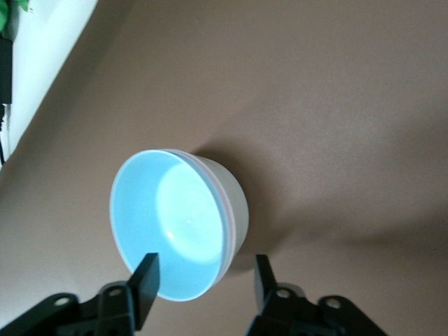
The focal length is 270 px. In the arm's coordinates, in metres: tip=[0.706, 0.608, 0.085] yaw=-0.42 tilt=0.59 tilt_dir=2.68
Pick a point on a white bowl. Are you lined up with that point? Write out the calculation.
White bowl: pixel (235, 209)
Where the gripper would land: (269, 229)
Error right in the picture ≈ -0.013 m
Error up in the picture ≈ 0.023 m
Picture right, in the arm's axes = (cos(yaw), sin(yaw)) = (cos(-0.42), sin(-0.42)) = (0.913, -0.408)
Picture up, in the arm's axes = (-sin(yaw), cos(yaw)) = (0.408, 0.913)
Move = error right * picture right + error up * picture up = -0.013 * (0.913, -0.408) + 0.023 * (0.408, 0.913) = (-0.002, 0.026) m
Goal = tip + move = (0.706, 0.608) + (-0.002, 0.026) = (0.704, 0.634) m
Distance to move = sqrt((-0.002)^2 + 0.026^2) = 0.026 m
Lined up (within 0.02 m)? 0.026 >= 0.02, so no
